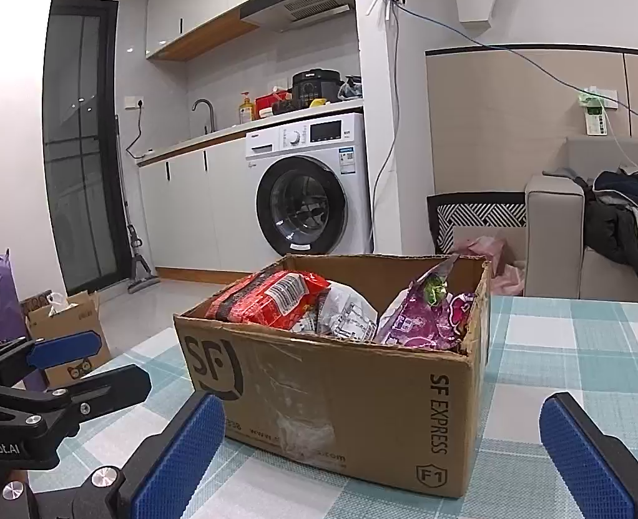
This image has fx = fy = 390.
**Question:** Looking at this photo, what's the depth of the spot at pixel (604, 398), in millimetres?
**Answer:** About 266 mm

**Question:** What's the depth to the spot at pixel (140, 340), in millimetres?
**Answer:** About 1971 mm

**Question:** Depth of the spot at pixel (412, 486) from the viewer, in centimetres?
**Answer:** About 22.1 cm

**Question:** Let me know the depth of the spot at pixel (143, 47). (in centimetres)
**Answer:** About 271.8 cm

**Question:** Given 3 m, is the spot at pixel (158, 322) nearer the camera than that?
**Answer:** Yep

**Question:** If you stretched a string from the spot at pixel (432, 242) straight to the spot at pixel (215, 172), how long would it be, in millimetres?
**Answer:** About 1503 mm

